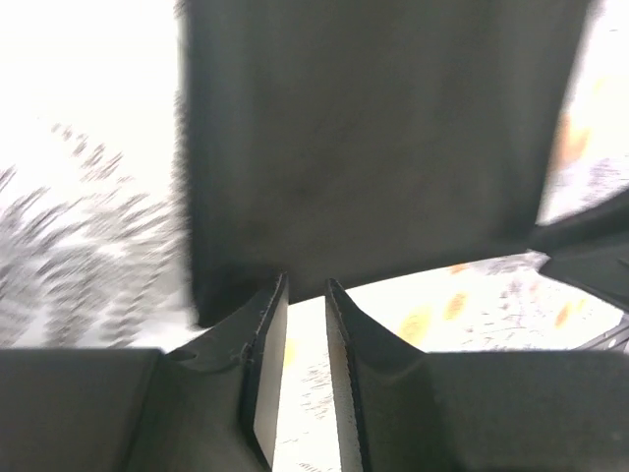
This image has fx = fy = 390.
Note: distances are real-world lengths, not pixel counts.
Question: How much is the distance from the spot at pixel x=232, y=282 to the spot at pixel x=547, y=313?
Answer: Looks like 35.7 cm.

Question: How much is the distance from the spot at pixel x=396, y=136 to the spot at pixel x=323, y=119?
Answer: Looks like 4.6 cm.

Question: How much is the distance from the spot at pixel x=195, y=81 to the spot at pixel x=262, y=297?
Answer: Looks like 7.8 cm.

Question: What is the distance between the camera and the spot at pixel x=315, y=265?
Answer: Looks like 19.0 cm.

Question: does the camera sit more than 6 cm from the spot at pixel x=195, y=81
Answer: yes

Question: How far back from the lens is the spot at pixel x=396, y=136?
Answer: 19.2 cm from the camera.

